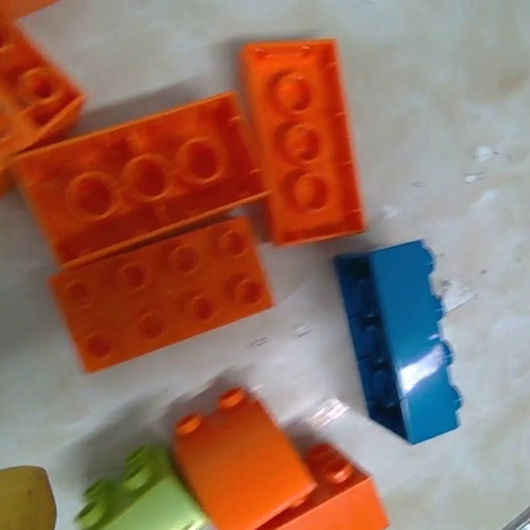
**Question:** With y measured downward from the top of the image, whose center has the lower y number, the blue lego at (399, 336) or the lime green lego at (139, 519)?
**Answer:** the blue lego

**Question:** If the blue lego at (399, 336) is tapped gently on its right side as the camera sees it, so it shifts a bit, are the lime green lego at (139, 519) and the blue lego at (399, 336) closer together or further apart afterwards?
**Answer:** closer together

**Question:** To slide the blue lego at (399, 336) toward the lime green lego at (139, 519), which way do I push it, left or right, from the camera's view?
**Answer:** left

